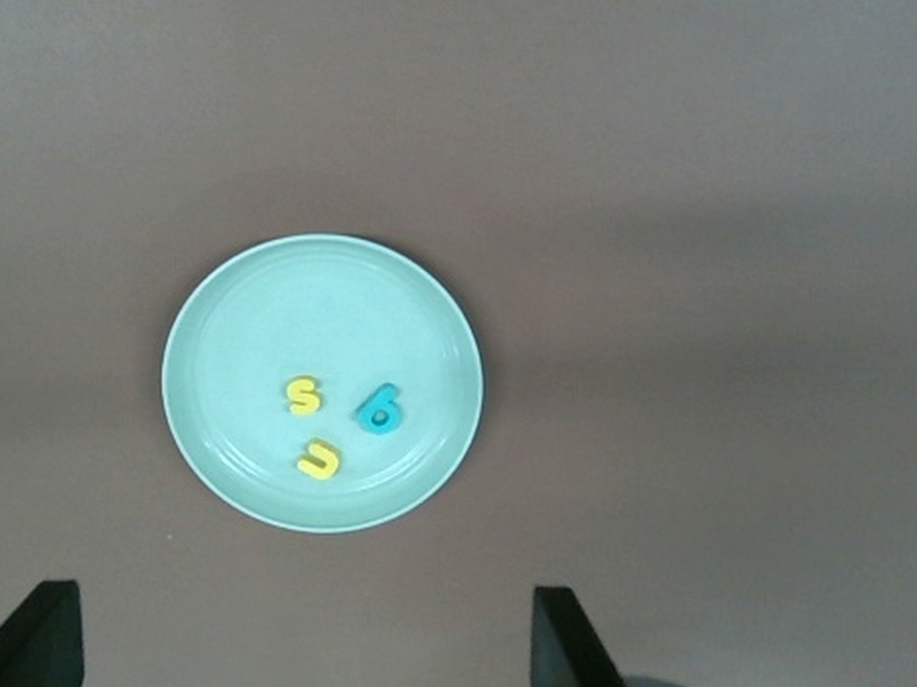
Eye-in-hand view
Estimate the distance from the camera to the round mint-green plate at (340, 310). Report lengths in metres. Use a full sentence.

The round mint-green plate at (340, 310) is at a depth of 0.48 m.

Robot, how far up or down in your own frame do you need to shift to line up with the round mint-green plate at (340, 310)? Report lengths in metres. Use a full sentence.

Looking through the wrist camera, the vertical separation between the gripper's forward line and the round mint-green plate at (340, 310) is 0.03 m up.

